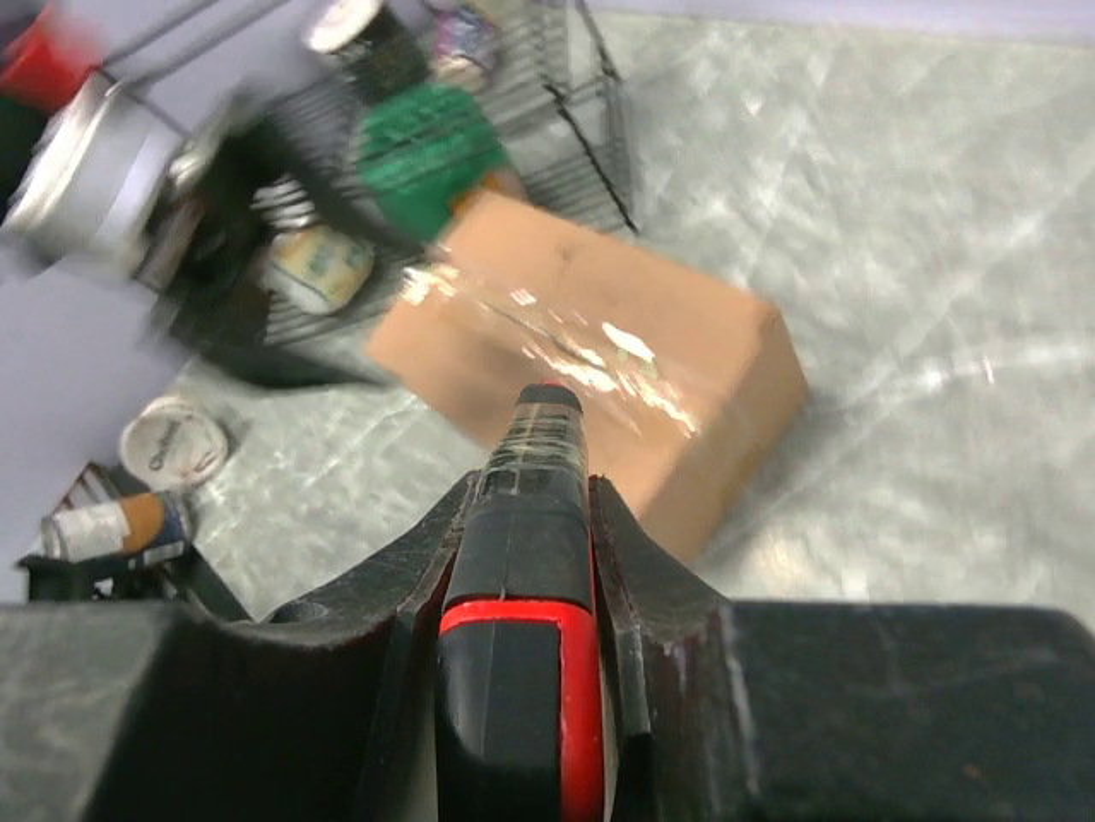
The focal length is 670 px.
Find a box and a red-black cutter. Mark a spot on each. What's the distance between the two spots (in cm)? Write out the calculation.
Box: at (678, 360), depth ≈ 38.9 cm
Red-black cutter: at (519, 660), depth ≈ 7.2 cm
Gap in the image plane ≈ 9.1 cm
Depth gap = 38.9 - 7.2 = 31.7 cm
Total distance = √(gap in the image plane² + depth gap²) = √(9.1² + 31.7²) = 33.0 cm
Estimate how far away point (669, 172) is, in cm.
58.8
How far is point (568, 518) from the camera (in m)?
0.096
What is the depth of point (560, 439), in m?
0.126
